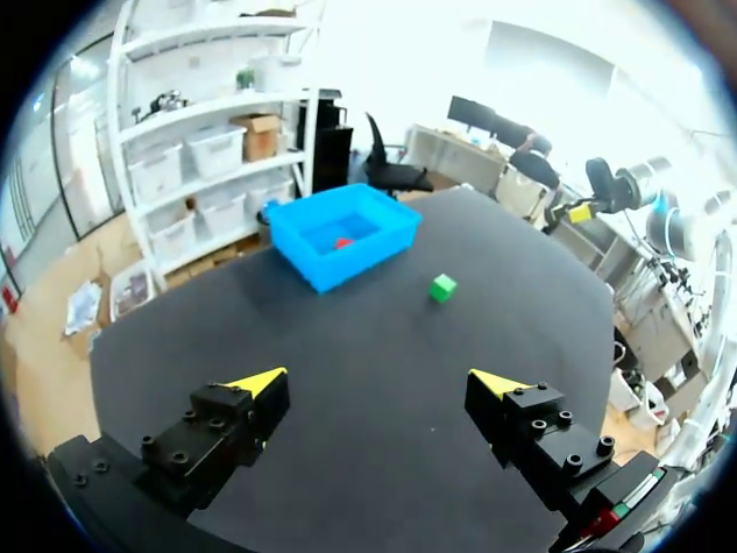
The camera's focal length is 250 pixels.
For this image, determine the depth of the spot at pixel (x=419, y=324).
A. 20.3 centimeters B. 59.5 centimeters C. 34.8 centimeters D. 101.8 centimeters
C
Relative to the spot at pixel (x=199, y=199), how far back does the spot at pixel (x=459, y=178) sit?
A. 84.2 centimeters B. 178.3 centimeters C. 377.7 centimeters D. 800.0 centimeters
B
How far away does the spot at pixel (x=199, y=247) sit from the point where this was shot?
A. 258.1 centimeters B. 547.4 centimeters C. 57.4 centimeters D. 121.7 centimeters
D
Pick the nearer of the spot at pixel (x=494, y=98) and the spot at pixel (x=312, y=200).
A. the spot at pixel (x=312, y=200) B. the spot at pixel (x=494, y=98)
A
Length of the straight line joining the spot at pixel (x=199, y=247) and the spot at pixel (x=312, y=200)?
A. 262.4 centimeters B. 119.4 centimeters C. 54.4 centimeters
B
